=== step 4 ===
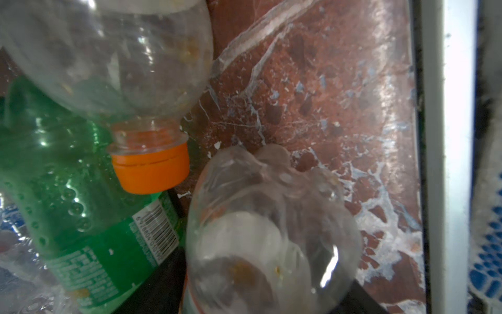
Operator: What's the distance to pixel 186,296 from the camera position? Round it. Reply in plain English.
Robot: 7 centimeters.
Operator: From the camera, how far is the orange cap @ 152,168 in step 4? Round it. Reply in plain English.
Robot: It's 7 centimeters away.
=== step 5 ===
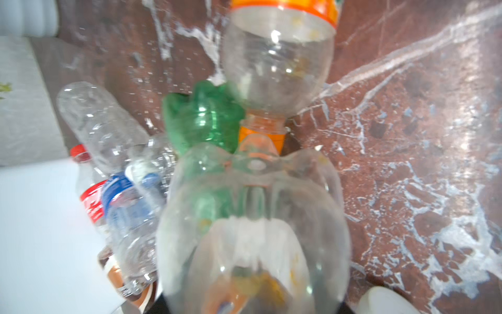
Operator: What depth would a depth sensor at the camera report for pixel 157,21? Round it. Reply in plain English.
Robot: I'd say 19 centimeters.
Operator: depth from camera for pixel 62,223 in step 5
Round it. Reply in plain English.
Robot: That's 28 centimeters.
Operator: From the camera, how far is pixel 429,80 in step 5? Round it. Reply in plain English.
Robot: Its depth is about 10 centimeters.
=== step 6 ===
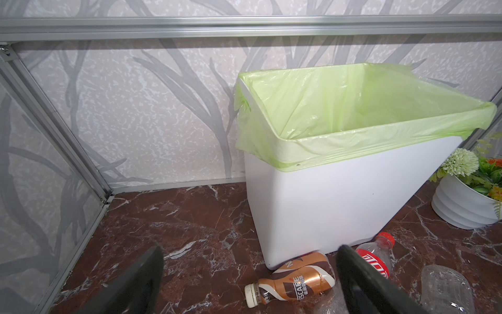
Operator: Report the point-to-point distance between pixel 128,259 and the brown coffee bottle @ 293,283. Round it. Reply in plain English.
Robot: My estimate is 36 centimeters.
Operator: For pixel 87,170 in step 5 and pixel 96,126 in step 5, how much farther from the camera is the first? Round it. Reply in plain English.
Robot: 10 centimeters farther.
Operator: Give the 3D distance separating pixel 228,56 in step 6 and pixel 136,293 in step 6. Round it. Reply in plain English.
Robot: Approximately 41 centimeters.
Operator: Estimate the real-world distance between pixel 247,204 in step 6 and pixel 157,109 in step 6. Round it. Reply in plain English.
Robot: Somewhere around 33 centimeters.
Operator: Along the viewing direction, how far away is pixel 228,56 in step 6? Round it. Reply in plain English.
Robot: It's roughly 39 centimeters from the lens.
